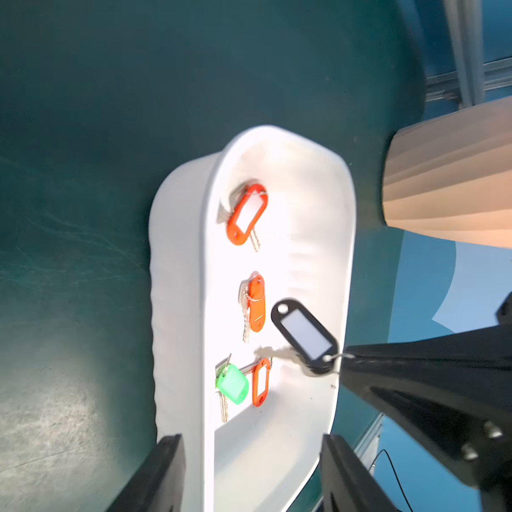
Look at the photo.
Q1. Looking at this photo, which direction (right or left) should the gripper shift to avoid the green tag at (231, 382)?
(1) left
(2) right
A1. 2

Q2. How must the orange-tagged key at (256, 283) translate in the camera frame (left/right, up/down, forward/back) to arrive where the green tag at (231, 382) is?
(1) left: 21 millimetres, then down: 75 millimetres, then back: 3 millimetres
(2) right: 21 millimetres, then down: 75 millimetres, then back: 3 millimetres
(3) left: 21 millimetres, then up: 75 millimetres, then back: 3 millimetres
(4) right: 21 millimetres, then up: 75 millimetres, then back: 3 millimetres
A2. 1

